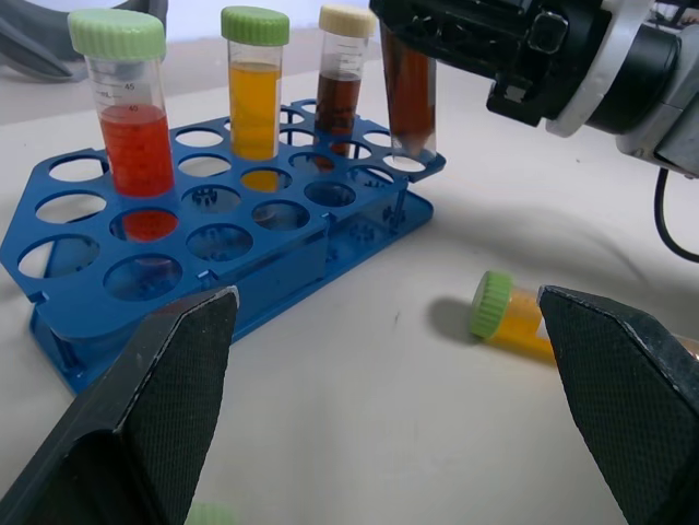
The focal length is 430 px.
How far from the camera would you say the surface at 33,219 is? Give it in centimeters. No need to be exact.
around 19 cm
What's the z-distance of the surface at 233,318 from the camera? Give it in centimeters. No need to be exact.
around 10 cm
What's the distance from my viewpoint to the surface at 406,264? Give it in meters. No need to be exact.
around 0.27 m
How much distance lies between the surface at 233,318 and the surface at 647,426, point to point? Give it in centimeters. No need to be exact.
around 8 cm
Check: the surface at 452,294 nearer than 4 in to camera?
no
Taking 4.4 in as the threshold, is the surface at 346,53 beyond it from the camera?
yes
